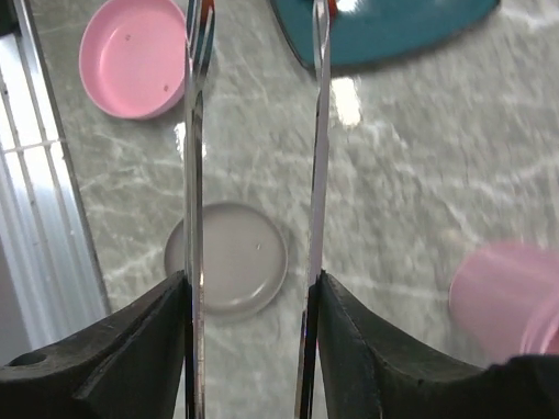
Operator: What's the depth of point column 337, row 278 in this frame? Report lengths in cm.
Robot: 41
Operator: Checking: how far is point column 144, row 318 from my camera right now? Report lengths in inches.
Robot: 4
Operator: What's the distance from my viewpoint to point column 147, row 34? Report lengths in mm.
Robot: 399
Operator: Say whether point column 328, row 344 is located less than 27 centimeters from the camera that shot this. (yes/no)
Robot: Yes
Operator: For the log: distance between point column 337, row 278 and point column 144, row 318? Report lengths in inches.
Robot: 13
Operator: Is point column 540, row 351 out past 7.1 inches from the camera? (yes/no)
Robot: Yes
